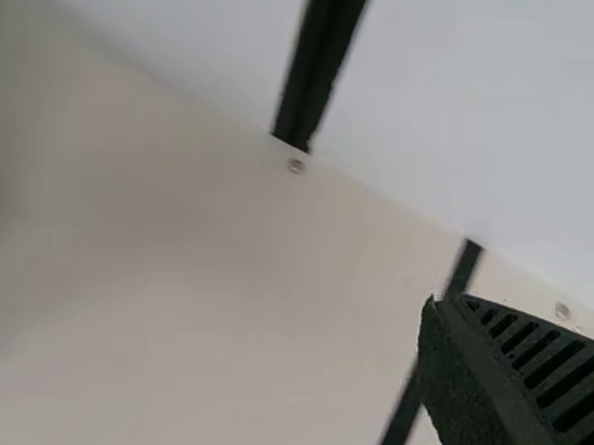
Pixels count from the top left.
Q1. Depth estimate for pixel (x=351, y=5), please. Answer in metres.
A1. Estimated at 0.439 metres.

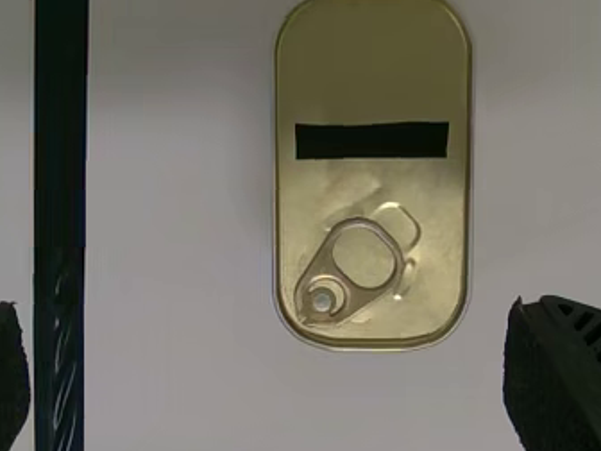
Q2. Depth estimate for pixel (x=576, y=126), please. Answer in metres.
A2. Estimated at 0.245 metres.

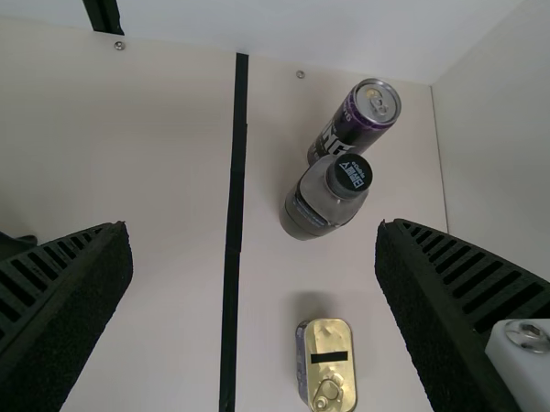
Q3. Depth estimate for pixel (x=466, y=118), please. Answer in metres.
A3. Estimated at 0.507 metres.

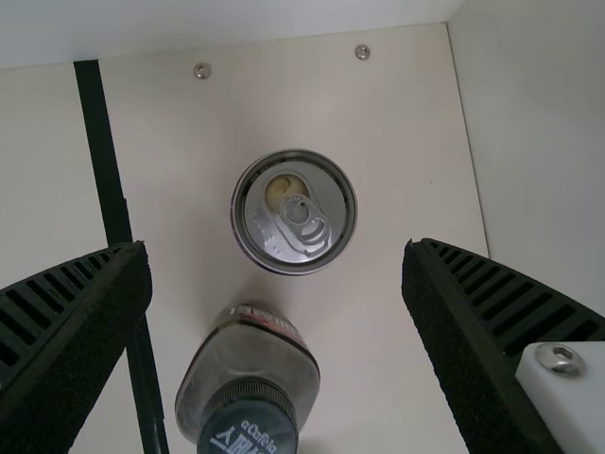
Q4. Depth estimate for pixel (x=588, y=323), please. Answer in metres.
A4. Estimated at 0.072 metres.

